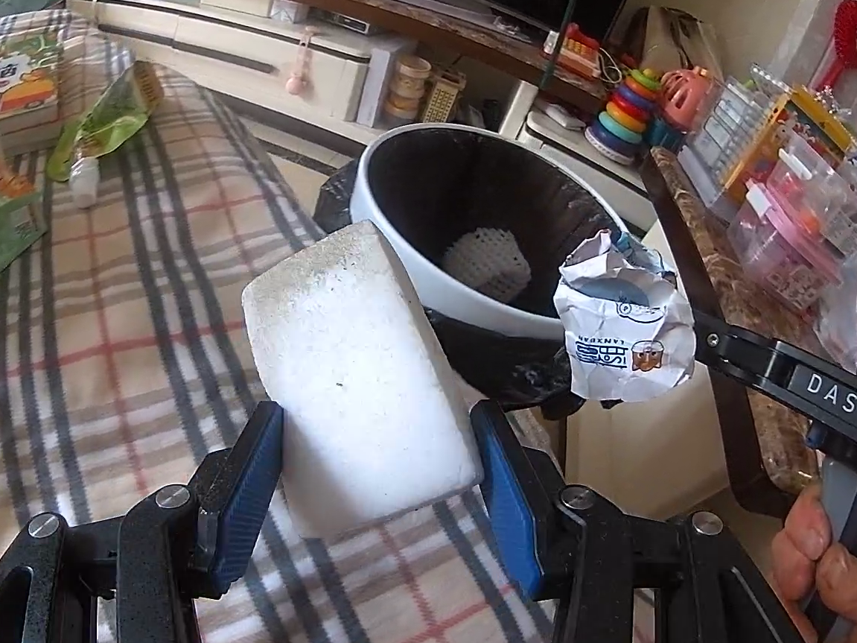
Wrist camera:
After img = np.fliplr(img), which side of the green packet at (129, 102) is the white foam block at (344, 344) on, left or right?
=> left
Sweeping upward from the bottom border of the picture, would the white foam block at (344, 344) be reached before the green packet at (129, 102)?
=> yes
If the camera photo were rotated 360 degrees, which side of the green packet at (129, 102) would the white foam block at (344, 344) appear on: left or right?
=> right
If the green packet at (129, 102) were put where the white foam block at (344, 344) is and the white foam block at (344, 344) where the green packet at (129, 102) is, would the white foam block at (344, 344) be moving toward the camera?
=> no
